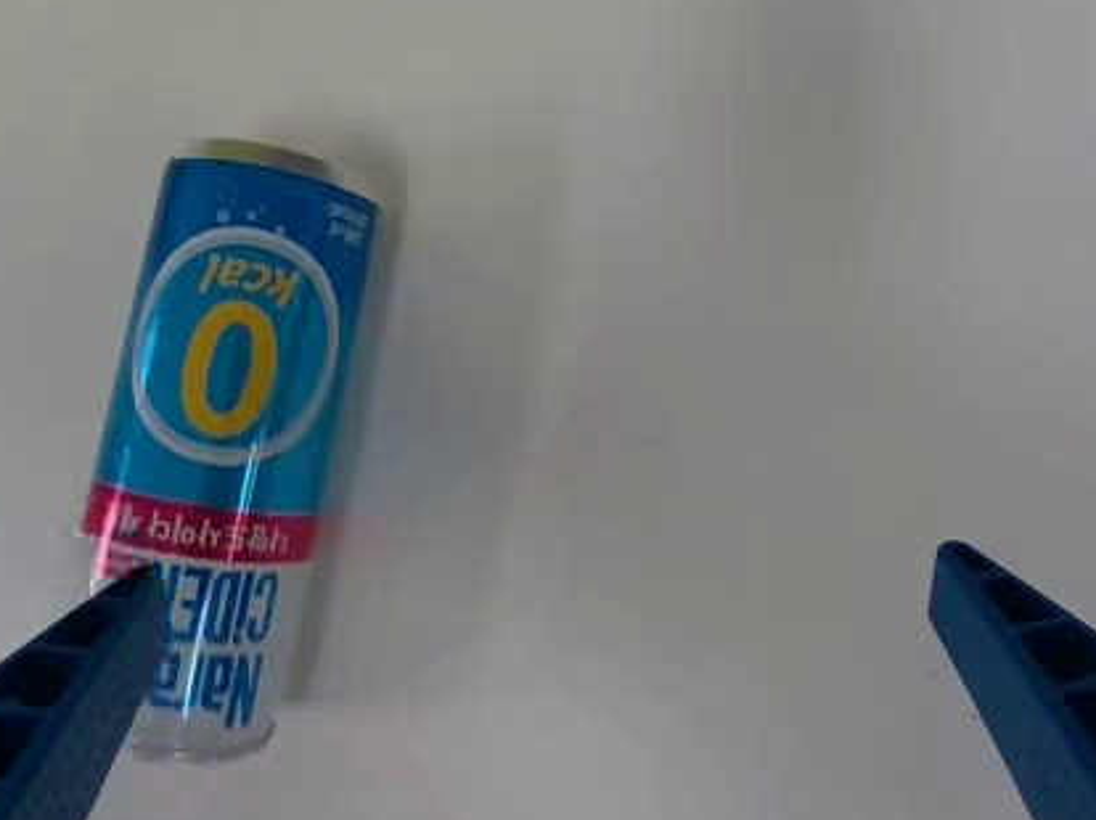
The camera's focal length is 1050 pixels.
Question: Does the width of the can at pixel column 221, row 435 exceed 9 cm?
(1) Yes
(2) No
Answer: 2

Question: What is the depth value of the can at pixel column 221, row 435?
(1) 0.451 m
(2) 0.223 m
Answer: 2

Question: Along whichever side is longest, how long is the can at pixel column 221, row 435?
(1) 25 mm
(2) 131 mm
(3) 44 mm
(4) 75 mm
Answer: 2

